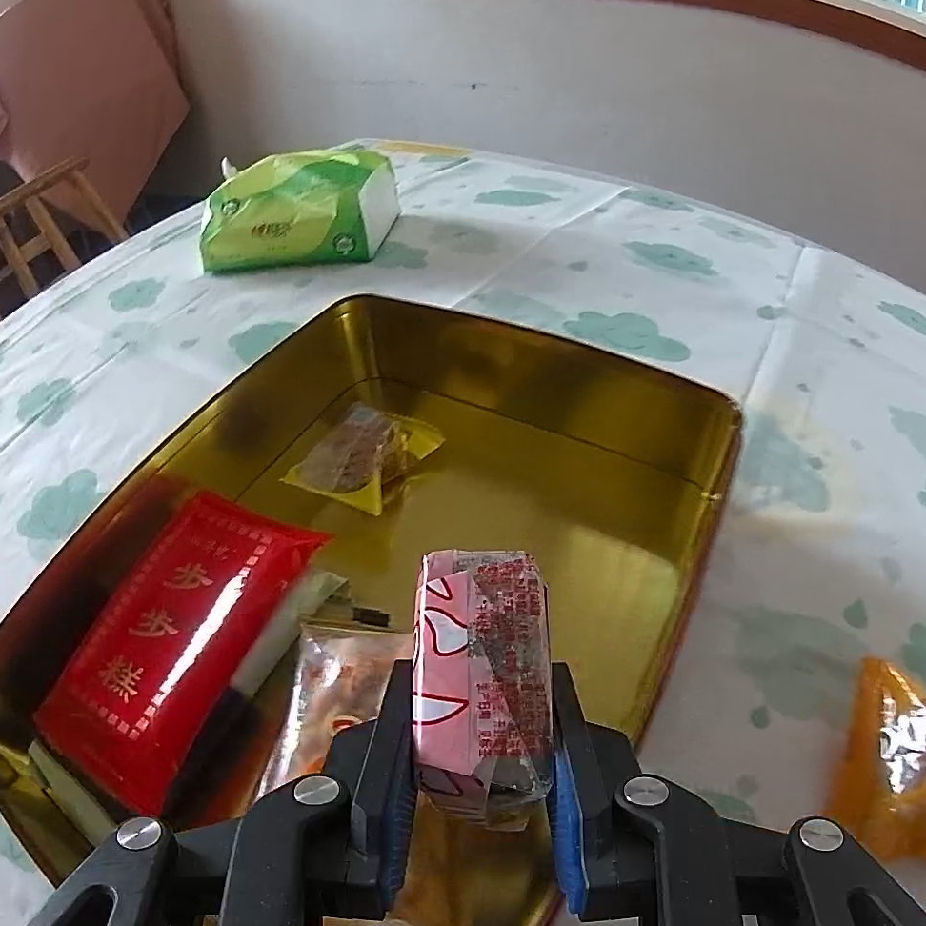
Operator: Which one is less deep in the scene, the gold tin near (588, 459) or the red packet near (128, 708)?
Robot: red packet
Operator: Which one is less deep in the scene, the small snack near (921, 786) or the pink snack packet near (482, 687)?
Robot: pink snack packet
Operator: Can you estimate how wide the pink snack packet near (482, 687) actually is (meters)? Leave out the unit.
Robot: 0.024
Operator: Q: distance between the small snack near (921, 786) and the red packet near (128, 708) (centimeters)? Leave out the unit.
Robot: 23.5
